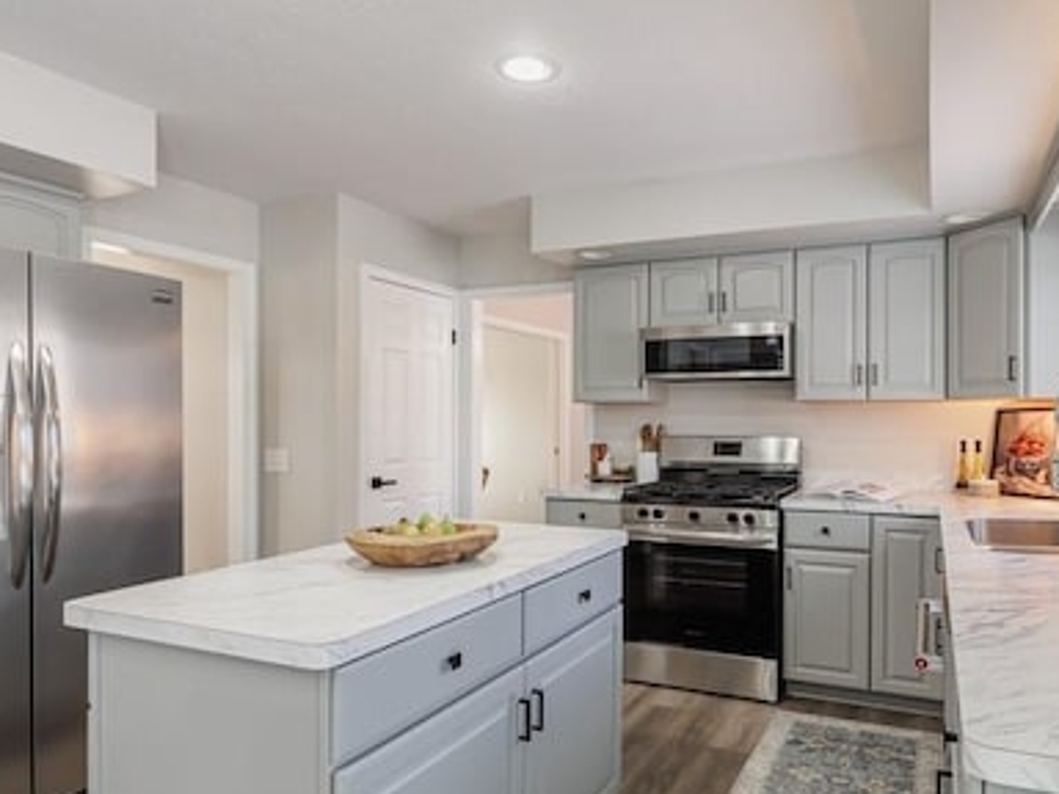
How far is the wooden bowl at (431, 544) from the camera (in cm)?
178.9
